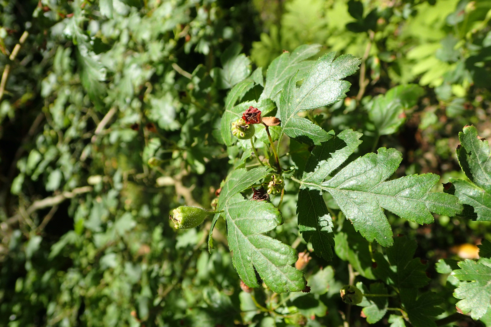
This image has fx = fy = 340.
- What would you say the width of the hairy green fruit near (188, 216) is?
- about 0.7 centimeters
- Tell me the distance from the viewpoint to the green lobed leaf near (384, 194).
- about 9.2 centimeters
- Where along the depth axis is the hairy green fruit near (188, 216), counting from the camera?
- about 10.3 centimeters
